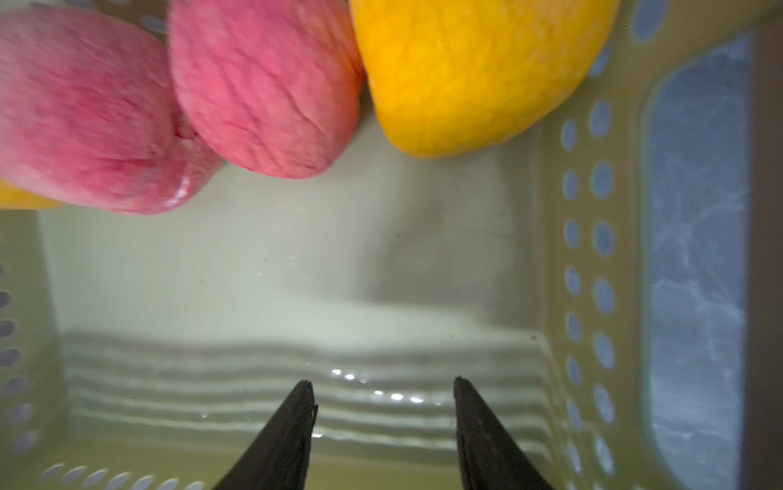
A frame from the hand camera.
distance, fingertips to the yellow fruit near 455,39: 99 mm
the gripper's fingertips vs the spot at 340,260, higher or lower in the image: lower
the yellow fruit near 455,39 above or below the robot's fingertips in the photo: above
